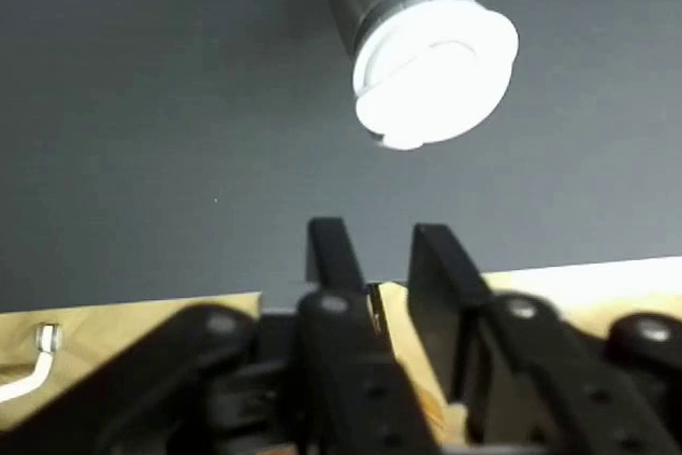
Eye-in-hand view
What gripper opening do I need for the lid at (438, 50)?
Approximately 0.091 m.
the depth at the lid at (438, 50)?
Approximately 0.423 m.
